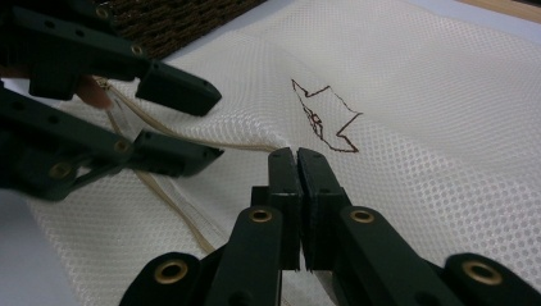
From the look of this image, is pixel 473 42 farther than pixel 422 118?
Yes

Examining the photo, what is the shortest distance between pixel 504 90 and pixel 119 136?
270 millimetres

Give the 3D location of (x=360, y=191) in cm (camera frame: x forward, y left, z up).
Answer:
(16.6, -5.4, -2.3)

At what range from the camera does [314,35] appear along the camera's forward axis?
0.896 feet

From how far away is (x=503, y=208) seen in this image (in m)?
0.136

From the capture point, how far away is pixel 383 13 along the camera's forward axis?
11.51 inches

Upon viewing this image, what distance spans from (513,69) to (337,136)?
0.171 metres

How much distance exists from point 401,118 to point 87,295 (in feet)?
0.704

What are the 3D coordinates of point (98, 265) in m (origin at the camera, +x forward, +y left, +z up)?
(0.140, 0.087, -0.057)

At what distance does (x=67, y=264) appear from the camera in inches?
5.73

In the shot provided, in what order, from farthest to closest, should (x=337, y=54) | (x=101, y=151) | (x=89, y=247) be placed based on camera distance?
(x=337, y=54) > (x=89, y=247) > (x=101, y=151)

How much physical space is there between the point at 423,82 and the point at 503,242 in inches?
5.69

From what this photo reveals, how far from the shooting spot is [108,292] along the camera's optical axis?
130 millimetres

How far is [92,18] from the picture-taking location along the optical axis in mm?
137

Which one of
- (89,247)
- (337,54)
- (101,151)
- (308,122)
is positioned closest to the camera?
(101,151)

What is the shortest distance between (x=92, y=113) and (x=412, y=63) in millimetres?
248

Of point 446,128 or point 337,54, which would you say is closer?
point 446,128

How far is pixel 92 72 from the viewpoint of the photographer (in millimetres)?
135

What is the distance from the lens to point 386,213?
15.6cm

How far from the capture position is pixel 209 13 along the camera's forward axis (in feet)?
0.902

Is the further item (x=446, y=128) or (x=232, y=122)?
(x=446, y=128)

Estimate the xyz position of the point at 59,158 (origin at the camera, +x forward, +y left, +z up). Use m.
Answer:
(0.105, 0.080, -0.002)
